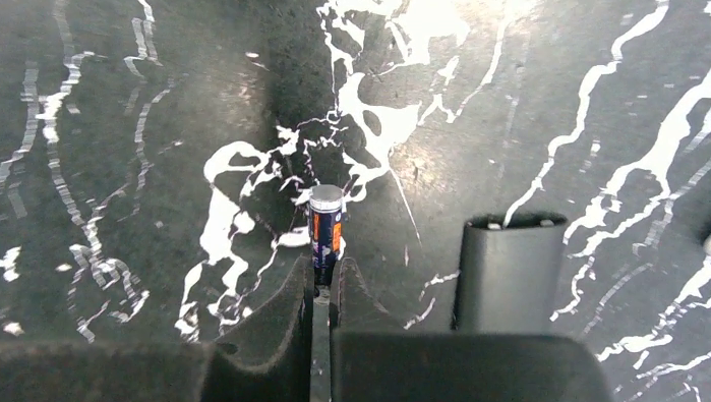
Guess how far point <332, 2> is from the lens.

129 mm

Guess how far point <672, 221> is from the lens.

173 mm

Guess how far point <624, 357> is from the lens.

208 mm

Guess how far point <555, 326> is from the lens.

196 mm

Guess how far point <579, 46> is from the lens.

139 mm

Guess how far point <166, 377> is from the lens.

31 mm

